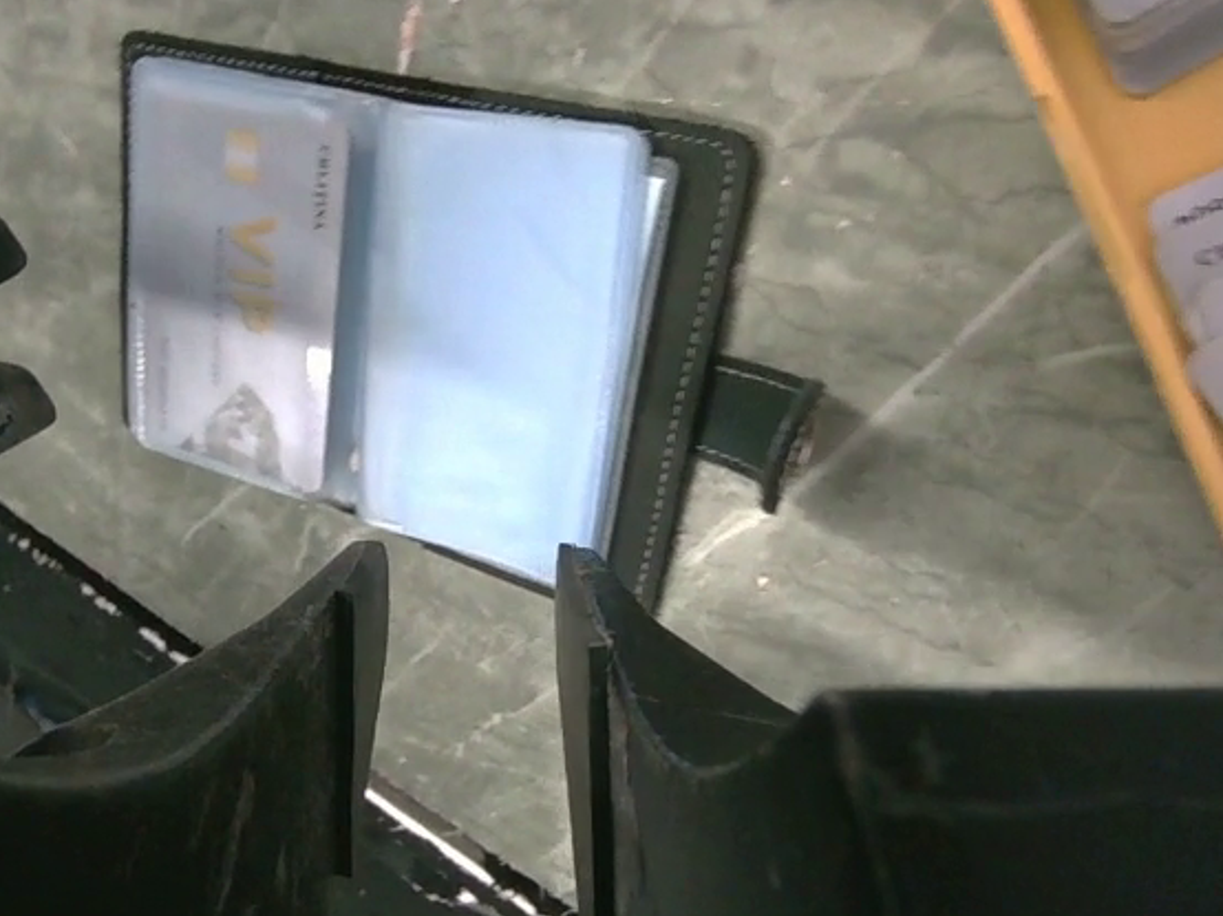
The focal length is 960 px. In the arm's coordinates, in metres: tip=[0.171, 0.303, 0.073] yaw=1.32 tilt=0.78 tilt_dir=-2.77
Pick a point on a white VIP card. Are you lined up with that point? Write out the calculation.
White VIP card: pixel (232, 155)
Where the gripper would land if lowered vertically: (614, 482)
Error right in the image ≈ -0.092 m
Error up in the image ≈ 0.065 m
Image right, in the arm's axes = (cos(yaw), sin(yaw)) = (cos(1.32), sin(1.32)) = (0.248, 0.969)
Image up, in the arm's axes = (-sin(yaw), cos(yaw)) = (-0.969, 0.248)
Move = error right · image right + error up · image up = -0.092 · (0.248, 0.969) + 0.065 · (-0.969, 0.248) = (-0.086, -0.073) m
Target = tip + move = (0.171, 0.303) + (-0.086, -0.073) = (0.085, 0.230) m
Distance to move = √((-0.086)² + (-0.073)²) = 0.113 m
Lined up (within 0.02 m)? 0.113 ≥ 0.02, so no
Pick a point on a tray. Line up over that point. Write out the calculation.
Tray: pixel (1135, 144)
Where the gripper would land if lowered vertically: (614, 482)
Error right in the image ≈ 0.081 m
Error up in the image ≈ 0.064 m
Image right, in the arm's axes = (cos(yaw), sin(yaw)) = (cos(1.32), sin(1.32)) = (0.248, 0.969)
Image up, in the arm's axes = (-sin(yaw), cos(yaw)) = (-0.969, 0.248)
Move = error right · image right + error up · image up = 0.081 · (0.248, 0.969) + 0.064 · (-0.969, 0.248) = (-0.042, 0.094) m
Target = tip + move = (0.171, 0.303) + (-0.042, 0.094) = (0.129, 0.397) m
Distance to move = √((-0.042)² + 0.094²) = 0.103 m
Lined up before the move (within 0.02 m)? 0.103 ≥ 0.02, so no
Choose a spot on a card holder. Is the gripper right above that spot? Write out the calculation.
Card holder: pixel (429, 257)
Where the gripper would land if lowered vertically: (614, 482)
Error right in the image ≈ -0.042 m
Error up in the image ≈ 0.044 m
Image right, in the arm's axes = (cos(yaw), sin(yaw)) = (cos(1.32), sin(1.32)) = (0.248, 0.969)
Image up, in the arm's axes = (-sin(yaw), cos(yaw)) = (-0.969, 0.248)
Move = error right · image right + error up · image up = -0.042 · (0.248, 0.969) + 0.044 · (-0.969, 0.248) = (-0.053, -0.030) m
Target = tip + move = (0.171, 0.303) + (-0.053, -0.030) = (0.118, 0.273) m
Distance to move = √((-0.053)² + (-0.030)²) = 0.061 m
Lined up (within 0.02 m)? 0.061 ≥ 0.02, so no
